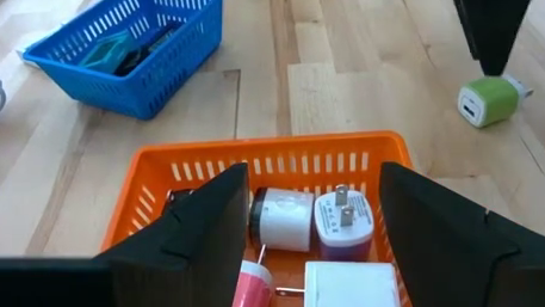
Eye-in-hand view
Query: What's the left-right and up-down distance between where the gripper is pointing and the white plug adapter located at 352,288? Give it in mm.
Result: Right by 22 millimetres and down by 83 millimetres
Query: What is the vertical displacement of the blue basket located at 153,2 from the gripper axis in the gripper frame? Give it in mm.
Result: Up by 21 millimetres
Query: Should the hand be moved left or right to match up with the blue basket?
Result: Left
Query: How far is the blue basket from me, looking through this camera? Give it in mm.
Result: 411 millimetres
Query: Distance the end effector must still advance to come level with the white plug adapter located at 352,288? Give it in mm.
Result: 43 millimetres
